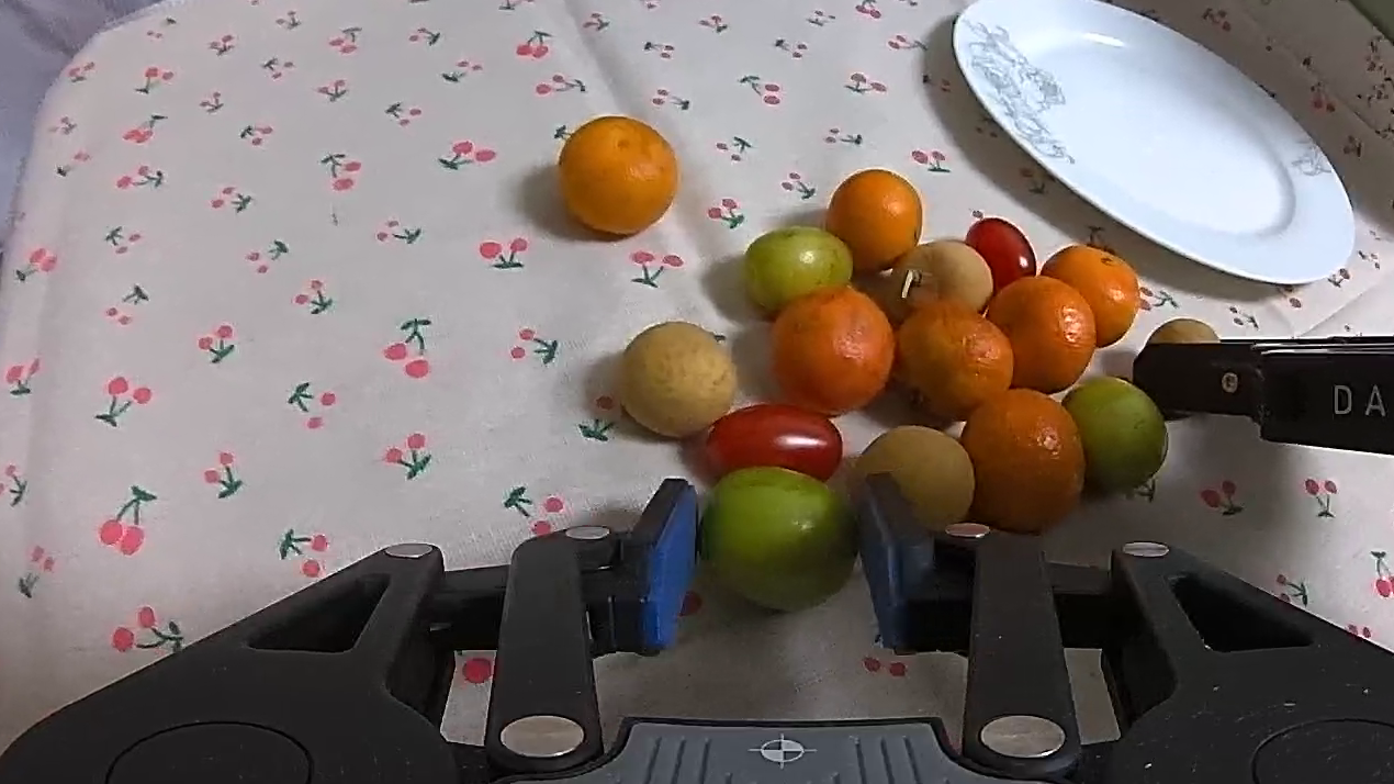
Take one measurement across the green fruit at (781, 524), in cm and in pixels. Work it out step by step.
Actual size ≈ 2.8 cm
Opposite edges: (756, 602), (799, 473)
Apparent size = sqrt((799 - 756)^2 + (602 - 473)^2) = 136 px
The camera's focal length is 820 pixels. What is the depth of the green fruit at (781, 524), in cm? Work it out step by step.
Depth = focal length * actual size / apparent size = 820 * 2.8 / 136 = 16.9 cm
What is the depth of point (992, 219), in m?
0.253
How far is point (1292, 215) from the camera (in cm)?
31.5
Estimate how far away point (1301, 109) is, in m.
0.386
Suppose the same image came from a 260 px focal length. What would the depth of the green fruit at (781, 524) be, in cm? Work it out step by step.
Depth = focal length * actual size / apparent size = 260 * 2.8 / 136 = 5.4 cm
